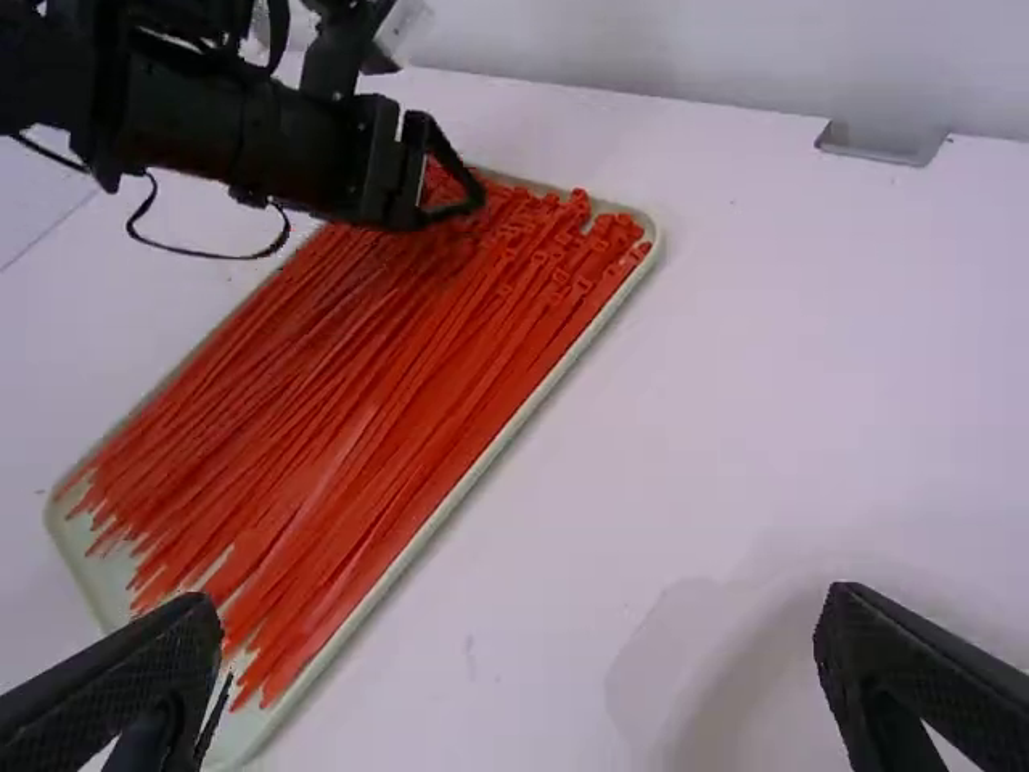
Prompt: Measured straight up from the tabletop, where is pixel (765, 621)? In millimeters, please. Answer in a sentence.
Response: Its height is 39 mm.

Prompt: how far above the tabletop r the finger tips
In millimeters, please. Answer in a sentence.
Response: The drop is 177 mm.

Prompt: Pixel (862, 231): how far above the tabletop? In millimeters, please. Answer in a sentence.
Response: Its height is 0 mm.

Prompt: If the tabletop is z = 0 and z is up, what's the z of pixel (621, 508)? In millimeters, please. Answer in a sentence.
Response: It's 0 mm up.

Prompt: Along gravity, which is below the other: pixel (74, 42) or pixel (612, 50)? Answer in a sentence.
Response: Pixel (612, 50) is lower.

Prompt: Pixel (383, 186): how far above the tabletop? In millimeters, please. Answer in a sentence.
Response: Its height is 96 mm.

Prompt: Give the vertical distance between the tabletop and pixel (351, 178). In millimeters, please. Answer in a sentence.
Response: It's 102 mm up.

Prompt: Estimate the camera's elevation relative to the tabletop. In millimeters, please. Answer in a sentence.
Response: It's 269 mm up.

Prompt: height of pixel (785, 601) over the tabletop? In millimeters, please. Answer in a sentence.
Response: It's 40 mm up.

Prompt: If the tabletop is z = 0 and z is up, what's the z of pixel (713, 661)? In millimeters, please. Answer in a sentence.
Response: It's 42 mm up.

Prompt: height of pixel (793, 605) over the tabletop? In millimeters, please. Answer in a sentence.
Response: Its height is 37 mm.

